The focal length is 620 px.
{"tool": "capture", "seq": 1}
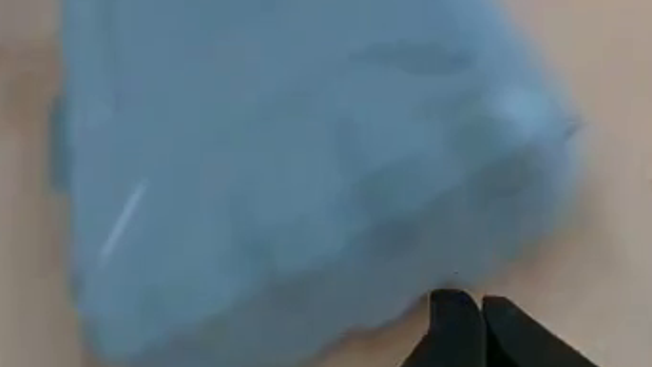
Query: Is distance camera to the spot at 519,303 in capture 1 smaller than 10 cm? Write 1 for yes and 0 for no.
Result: 0
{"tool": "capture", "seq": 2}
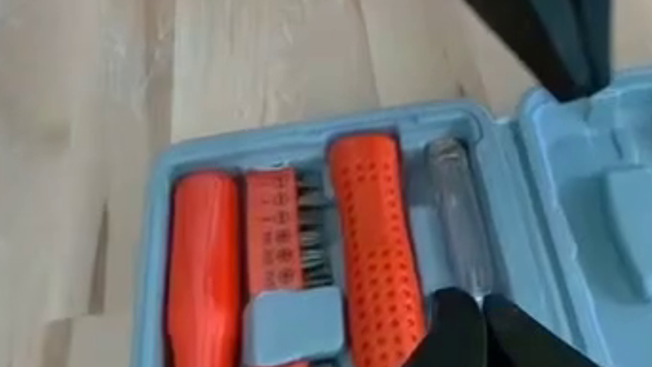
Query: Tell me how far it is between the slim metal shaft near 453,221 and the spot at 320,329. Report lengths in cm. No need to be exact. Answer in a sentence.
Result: distance from the slim metal shaft near 453,221 to the spot at 320,329 is roughly 5 cm
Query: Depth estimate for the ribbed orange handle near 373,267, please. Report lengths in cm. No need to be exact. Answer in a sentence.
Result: From the lens, the ribbed orange handle near 373,267 is about 19 cm away.
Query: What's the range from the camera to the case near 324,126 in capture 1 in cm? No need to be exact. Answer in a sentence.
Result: The scene depth at the case near 324,126 in capture 1 is 15 cm.
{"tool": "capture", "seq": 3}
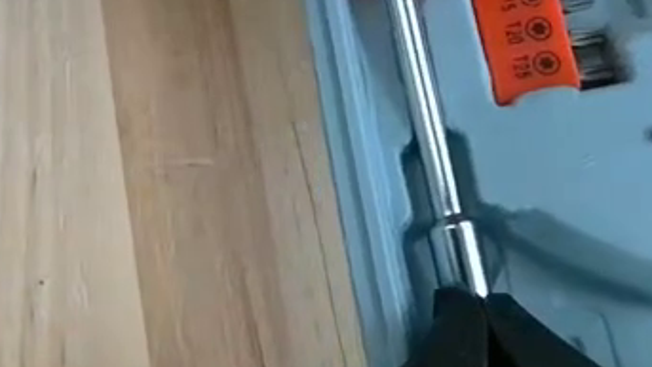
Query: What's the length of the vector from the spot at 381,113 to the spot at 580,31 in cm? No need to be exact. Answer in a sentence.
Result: In the real scene, the spot at 381,113 and the spot at 580,31 are separated by 4 cm, point to point.
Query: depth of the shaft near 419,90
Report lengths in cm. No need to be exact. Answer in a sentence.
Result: Seen from the camera, the shaft near 419,90 lies at a depth of 11 cm.
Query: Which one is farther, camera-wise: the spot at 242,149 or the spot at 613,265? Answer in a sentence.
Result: Given the spot at 242,149 and the spot at 613,265, the farther one from the lens is the spot at 242,149.
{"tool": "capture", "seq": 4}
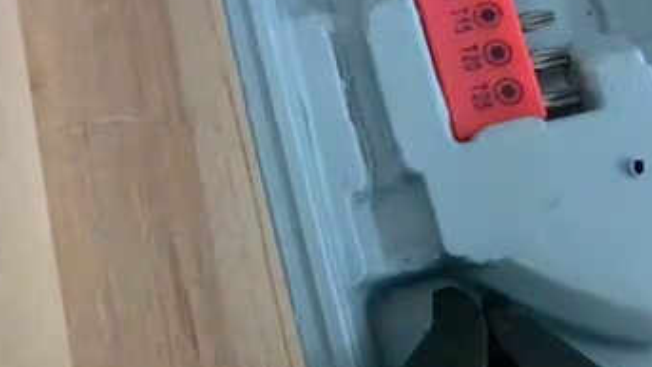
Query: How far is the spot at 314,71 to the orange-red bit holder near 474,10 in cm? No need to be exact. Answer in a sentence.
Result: distance from the spot at 314,71 to the orange-red bit holder near 474,10 is roughly 3 cm
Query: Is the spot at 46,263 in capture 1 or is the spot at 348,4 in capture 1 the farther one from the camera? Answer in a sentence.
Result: Looking at the spot at 46,263 in capture 1 and the spot at 348,4 in capture 1, the one further back is the spot at 46,263 in capture 1.
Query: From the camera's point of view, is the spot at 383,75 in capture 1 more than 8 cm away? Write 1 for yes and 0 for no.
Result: 1
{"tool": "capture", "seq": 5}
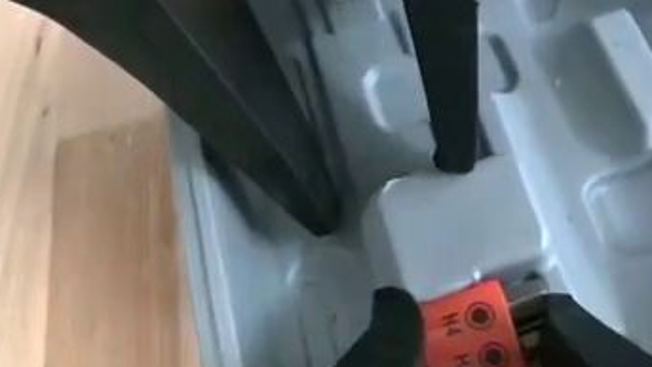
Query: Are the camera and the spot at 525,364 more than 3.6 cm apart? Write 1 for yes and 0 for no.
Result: 1
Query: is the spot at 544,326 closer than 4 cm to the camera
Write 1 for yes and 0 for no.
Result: 0
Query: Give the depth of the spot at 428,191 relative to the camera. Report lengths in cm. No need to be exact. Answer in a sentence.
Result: The distance between the lens and the spot at 428,191 is 11 cm.
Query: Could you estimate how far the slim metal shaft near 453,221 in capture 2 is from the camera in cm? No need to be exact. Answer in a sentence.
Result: The distance from the camera to the slim metal shaft near 453,221 in capture 2 is 20 cm.
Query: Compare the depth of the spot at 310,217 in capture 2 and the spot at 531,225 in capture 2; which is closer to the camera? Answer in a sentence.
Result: The nearer to the camera, of the spot at 310,217 in capture 2 and the spot at 531,225 in capture 2, is the spot at 531,225 in capture 2.
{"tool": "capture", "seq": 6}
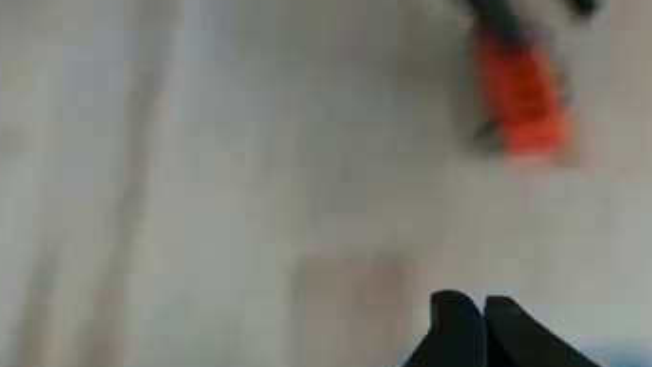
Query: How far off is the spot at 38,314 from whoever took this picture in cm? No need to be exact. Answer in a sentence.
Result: The spot at 38,314 is at a depth of 18 cm.
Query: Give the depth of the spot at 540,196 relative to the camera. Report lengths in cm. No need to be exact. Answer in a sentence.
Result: In camera coordinates, the spot at 540,196 has a depth of 17 cm.
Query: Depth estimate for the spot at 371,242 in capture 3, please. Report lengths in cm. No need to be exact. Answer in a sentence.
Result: The depth of the spot at 371,242 in capture 3 is 10 cm.
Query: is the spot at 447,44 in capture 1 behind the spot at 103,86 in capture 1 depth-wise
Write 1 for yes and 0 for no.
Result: 0
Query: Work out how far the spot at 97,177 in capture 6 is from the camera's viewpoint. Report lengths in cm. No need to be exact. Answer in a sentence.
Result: The depth of the spot at 97,177 in capture 6 is 20 cm.
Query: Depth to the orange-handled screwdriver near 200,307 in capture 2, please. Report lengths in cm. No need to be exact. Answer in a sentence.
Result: The estimated depth of the orange-handled screwdriver near 200,307 in capture 2 from the camera is 20 cm.
